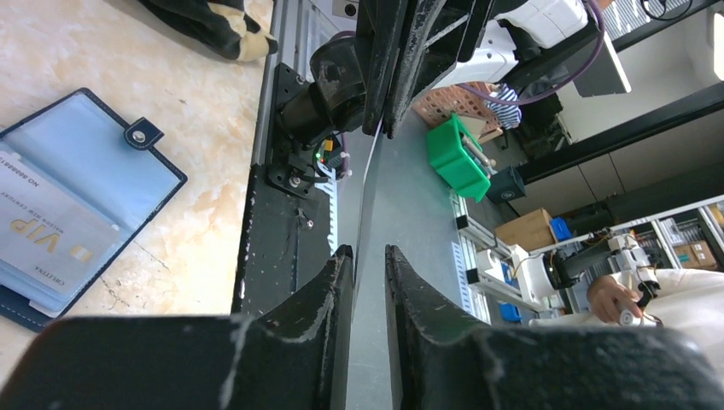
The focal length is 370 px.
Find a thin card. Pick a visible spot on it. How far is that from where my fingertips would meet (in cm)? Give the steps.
Where the fingertips would meet: pixel (368, 253), depth ≈ 14.9 cm
Thin card: pixel (56, 238), depth ≈ 23.6 cm
Ahead = object depth − fingertip depth = 23.6 − 14.9 = 8.7 cm
Right of the fingertips ≈ -20.1 cm
Down from the fingertips ≈ 0.2 cm
Distance = √(ahead² + right² + down²) = √(8.7² + (-20.1)² + 0.2²) = 21.9 cm
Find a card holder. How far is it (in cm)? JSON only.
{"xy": [89, 179], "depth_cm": 26.3}
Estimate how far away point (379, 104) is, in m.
0.14
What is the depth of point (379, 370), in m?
0.45
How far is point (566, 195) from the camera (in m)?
4.34
